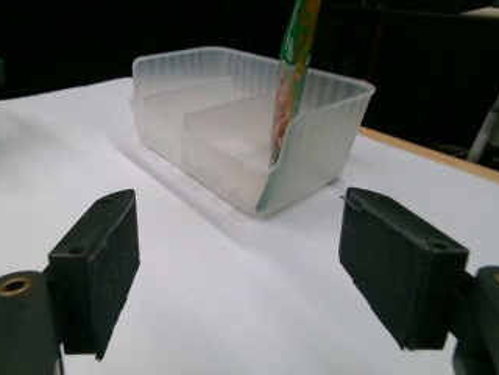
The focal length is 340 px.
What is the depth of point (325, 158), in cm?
28.8
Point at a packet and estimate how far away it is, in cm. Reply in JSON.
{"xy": [290, 86], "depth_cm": 24.3}
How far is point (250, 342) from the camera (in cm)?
19.7
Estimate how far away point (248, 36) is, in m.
1.58
